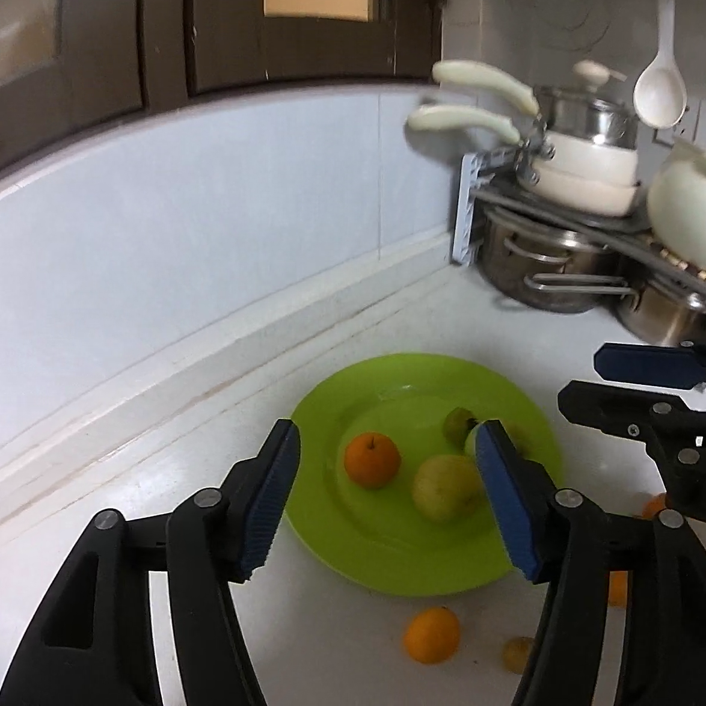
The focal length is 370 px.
**Question:** Compared with 70mm, is the large orange at (373, 460) wider?
**Answer:** nope

**Question:** Which 3D move takes the large orange at (373, 460) to the green plate at (370, 536), stated as camera left/right, up/down and forward/back distances? A rough figure will do.
**Answer:** 2mm left, 50mm down, 19mm back

